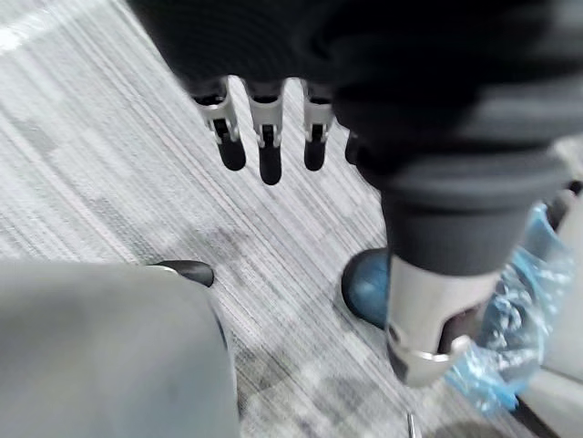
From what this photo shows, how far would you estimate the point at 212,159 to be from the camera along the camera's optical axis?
1.801ft

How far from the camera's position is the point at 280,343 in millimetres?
555

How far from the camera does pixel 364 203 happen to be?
662mm

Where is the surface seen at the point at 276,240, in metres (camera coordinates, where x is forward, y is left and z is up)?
(0.575, 0.051, -0.031)

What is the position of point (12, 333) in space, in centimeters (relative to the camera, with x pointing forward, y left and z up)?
(11.3, 12.1, -4.5)

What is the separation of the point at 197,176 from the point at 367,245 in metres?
0.402

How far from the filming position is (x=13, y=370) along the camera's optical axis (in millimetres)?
103

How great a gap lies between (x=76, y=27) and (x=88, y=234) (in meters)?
0.376

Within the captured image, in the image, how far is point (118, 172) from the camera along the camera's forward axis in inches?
19.32

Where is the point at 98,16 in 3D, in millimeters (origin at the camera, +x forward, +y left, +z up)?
(510, 377, 386)

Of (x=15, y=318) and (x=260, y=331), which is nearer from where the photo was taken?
(x=15, y=318)

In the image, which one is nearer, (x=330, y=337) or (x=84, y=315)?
(x=84, y=315)

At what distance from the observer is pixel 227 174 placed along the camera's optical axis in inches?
21.83

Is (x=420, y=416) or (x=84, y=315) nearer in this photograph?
(x=84, y=315)

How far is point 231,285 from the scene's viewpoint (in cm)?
53.4

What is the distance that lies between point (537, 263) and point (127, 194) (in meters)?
0.657

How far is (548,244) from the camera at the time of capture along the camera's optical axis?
0.379 m

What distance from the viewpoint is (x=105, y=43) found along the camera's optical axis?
50.8 centimetres

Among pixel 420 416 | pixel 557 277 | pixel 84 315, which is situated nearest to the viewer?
pixel 84 315

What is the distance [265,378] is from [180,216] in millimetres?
352

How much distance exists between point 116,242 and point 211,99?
46.5cm

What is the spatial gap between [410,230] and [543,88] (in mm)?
28

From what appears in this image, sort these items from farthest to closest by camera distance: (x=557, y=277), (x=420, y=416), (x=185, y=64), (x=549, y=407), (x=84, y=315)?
(x=420, y=416) → (x=549, y=407) → (x=557, y=277) → (x=84, y=315) → (x=185, y=64)
